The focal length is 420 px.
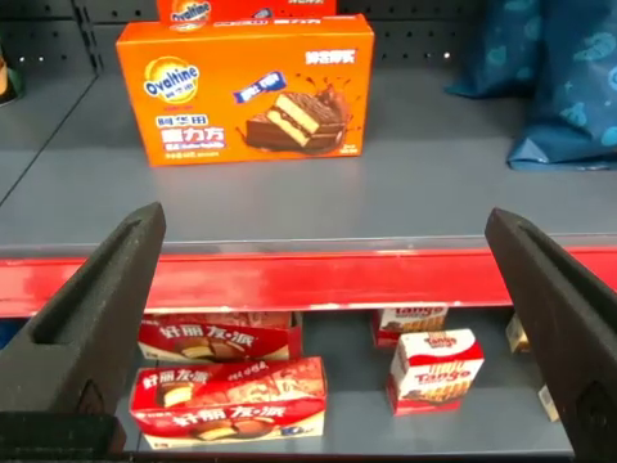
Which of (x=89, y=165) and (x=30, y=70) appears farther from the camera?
(x=30, y=70)

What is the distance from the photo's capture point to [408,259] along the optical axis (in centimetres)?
28.7

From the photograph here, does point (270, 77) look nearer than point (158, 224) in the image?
No

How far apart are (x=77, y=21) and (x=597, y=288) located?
20.80 inches

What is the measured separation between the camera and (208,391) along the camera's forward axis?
1.693 ft

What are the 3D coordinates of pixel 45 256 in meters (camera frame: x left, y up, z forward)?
(0.179, -0.017, 0.282)

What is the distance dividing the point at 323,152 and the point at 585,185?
0.704ft

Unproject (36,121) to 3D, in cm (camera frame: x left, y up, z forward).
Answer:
(26.2, 10.6, 39.9)

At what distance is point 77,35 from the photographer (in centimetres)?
45.5

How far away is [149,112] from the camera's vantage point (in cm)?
32.1

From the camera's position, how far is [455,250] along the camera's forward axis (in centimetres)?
29.0

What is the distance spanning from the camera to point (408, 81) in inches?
19.26

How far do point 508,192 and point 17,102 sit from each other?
0.477 metres

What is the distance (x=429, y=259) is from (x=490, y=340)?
0.505 meters

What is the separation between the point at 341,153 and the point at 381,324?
38.0 cm

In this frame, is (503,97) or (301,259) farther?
(503,97)

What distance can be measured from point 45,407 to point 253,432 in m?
0.570

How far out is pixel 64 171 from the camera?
343mm

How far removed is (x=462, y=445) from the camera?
0.597m

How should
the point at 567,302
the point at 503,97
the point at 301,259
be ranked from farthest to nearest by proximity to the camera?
the point at 503,97 → the point at 301,259 → the point at 567,302

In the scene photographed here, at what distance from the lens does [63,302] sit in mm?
83

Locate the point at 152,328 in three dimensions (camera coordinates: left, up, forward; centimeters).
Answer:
(21.6, -13.5, 58.1)

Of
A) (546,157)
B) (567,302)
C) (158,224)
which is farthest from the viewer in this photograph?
(546,157)
